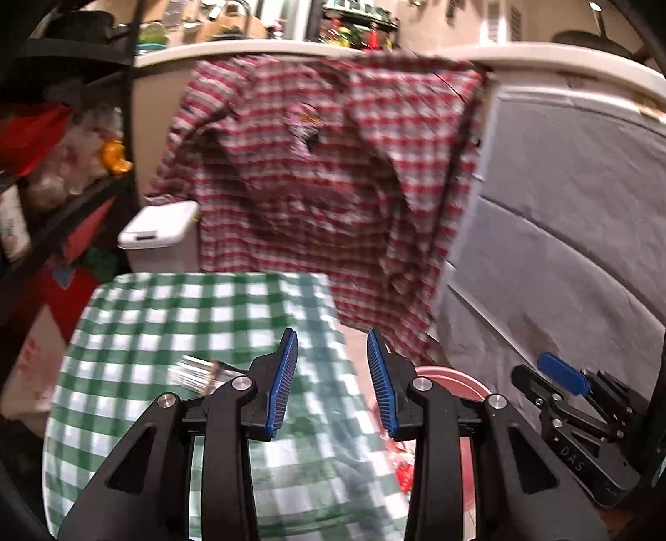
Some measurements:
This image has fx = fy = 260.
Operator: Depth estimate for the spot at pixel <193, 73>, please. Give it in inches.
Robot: 18.4in.
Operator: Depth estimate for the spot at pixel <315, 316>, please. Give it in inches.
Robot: 16.1in.
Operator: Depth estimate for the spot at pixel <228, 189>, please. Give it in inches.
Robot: 27.6in.
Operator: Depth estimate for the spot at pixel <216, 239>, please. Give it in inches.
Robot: 29.0in.
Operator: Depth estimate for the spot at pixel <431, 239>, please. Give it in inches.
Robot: 21.6in.
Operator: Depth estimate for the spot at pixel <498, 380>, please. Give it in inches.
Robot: 14.0in.
